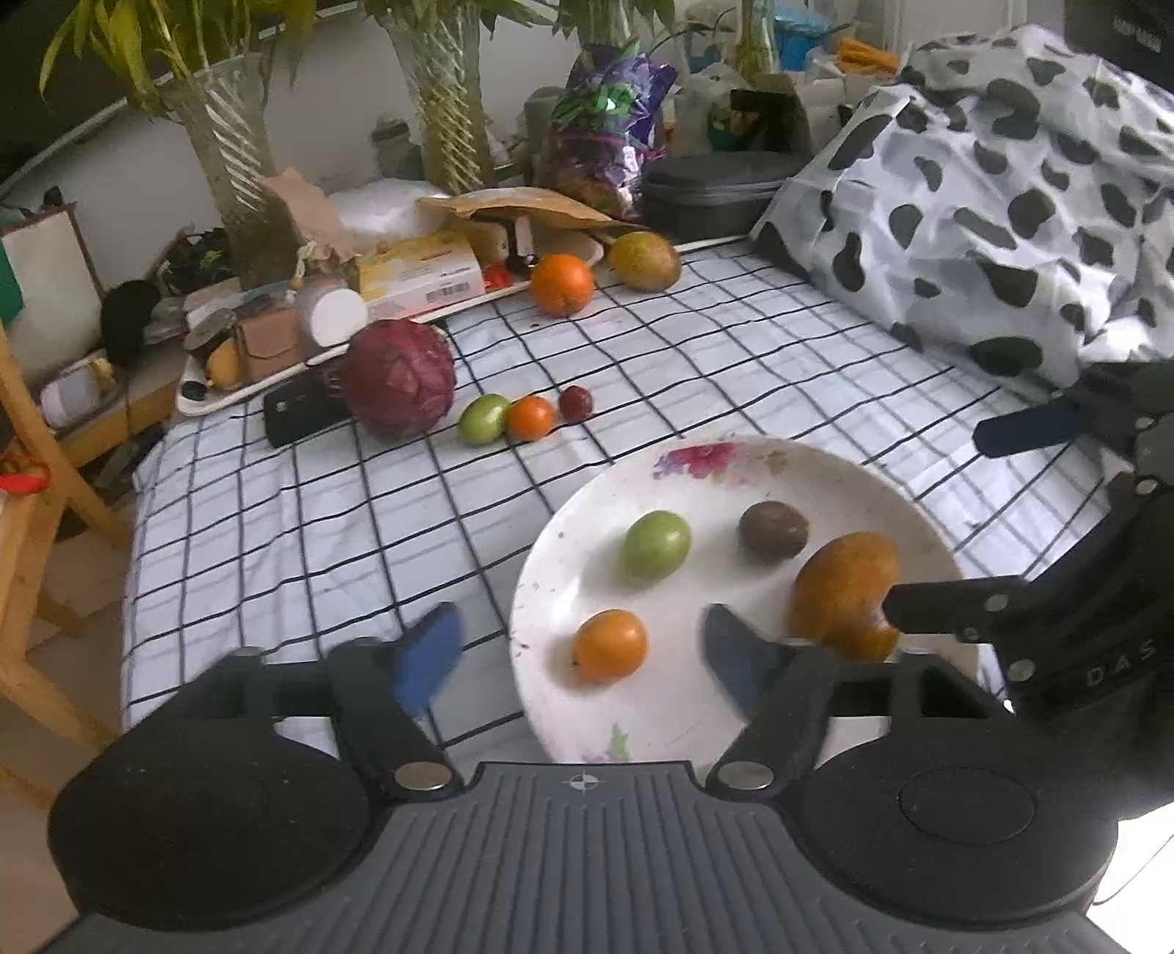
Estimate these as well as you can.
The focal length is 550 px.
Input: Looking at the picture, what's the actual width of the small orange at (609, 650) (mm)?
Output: 31 mm
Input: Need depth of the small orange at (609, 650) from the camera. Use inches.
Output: 8 in
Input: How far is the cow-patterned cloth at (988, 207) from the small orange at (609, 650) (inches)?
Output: 23 in
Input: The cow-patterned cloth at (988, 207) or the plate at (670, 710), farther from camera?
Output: the cow-patterned cloth
